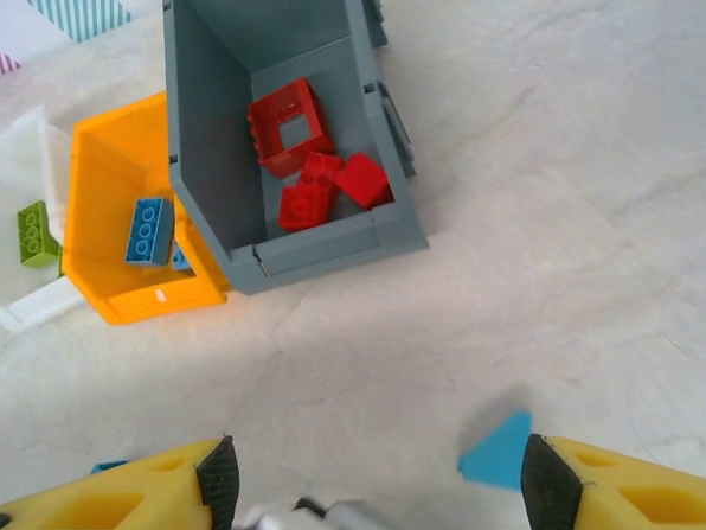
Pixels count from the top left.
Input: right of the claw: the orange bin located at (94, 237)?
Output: no
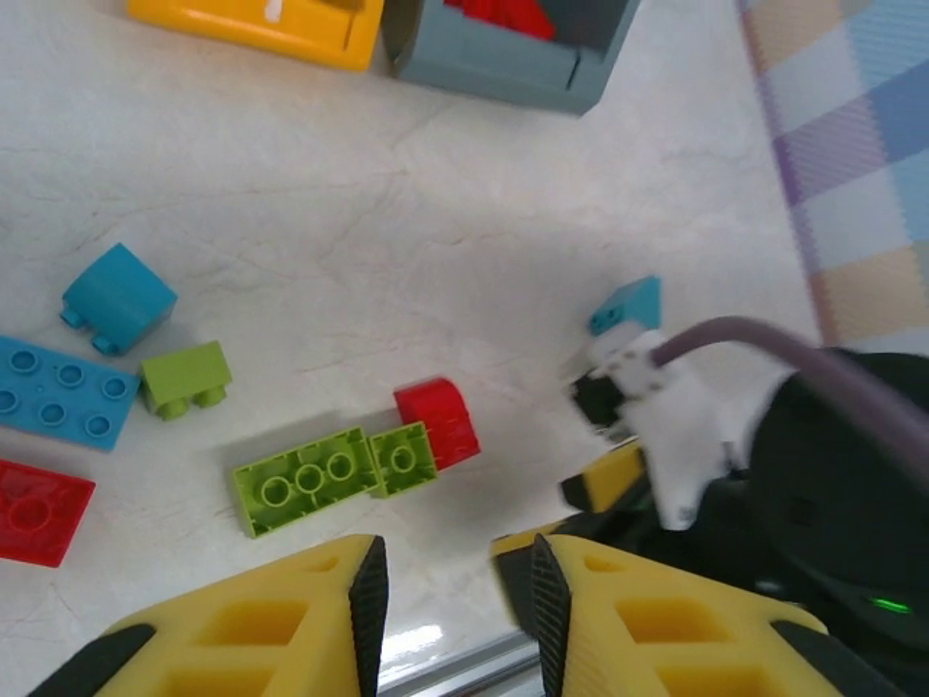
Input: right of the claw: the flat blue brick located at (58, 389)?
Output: no
